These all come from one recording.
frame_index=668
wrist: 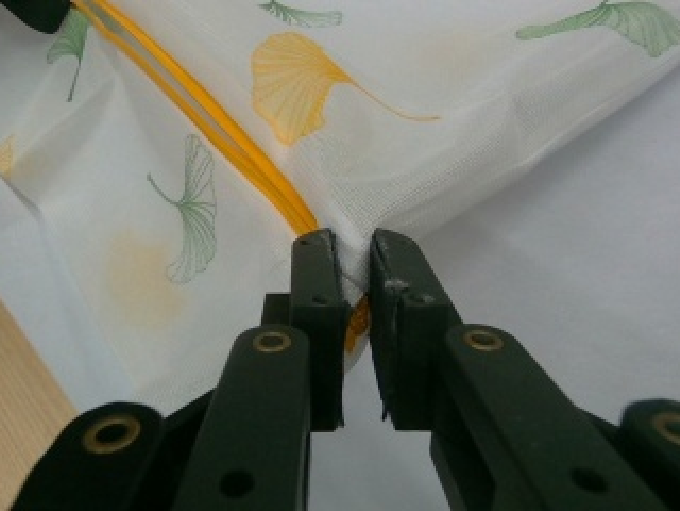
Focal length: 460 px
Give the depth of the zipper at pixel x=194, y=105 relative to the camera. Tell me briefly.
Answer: Roughly 18.0 centimeters from the viewpoint.
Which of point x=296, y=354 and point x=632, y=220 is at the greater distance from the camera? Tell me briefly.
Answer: Point x=632, y=220, it's more distant.
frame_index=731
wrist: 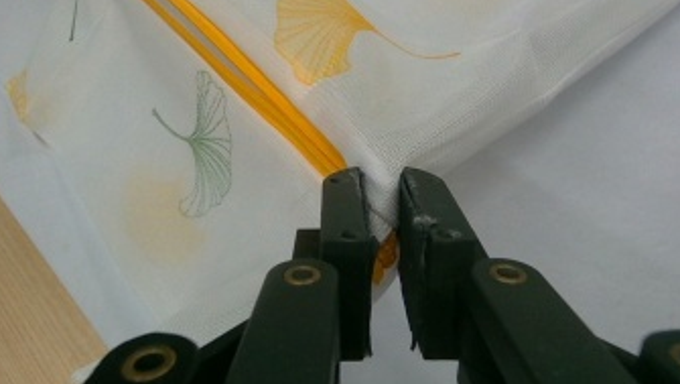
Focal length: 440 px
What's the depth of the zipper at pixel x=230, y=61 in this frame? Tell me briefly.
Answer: It's about 17.6 centimeters away.
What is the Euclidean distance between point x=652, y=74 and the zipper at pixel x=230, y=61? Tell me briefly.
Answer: ~15.9 centimeters
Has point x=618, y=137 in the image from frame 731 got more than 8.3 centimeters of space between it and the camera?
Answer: yes
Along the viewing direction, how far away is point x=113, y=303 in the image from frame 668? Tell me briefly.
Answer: It's about 18.5 centimeters away.
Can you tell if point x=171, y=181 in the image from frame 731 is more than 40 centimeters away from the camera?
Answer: no
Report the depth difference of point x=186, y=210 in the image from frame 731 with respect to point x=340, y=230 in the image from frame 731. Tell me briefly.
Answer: 10.2 centimeters more distance.
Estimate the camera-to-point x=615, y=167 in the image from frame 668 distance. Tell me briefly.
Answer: 16.7 centimeters from the camera.
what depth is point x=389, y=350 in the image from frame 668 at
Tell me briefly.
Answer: 8.2 centimeters.
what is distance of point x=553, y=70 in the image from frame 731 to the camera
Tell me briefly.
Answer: The depth is 15.5 centimeters.
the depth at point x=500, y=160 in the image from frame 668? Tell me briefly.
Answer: 15.2 centimeters.
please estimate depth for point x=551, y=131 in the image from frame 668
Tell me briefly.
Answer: About 16.6 centimeters.
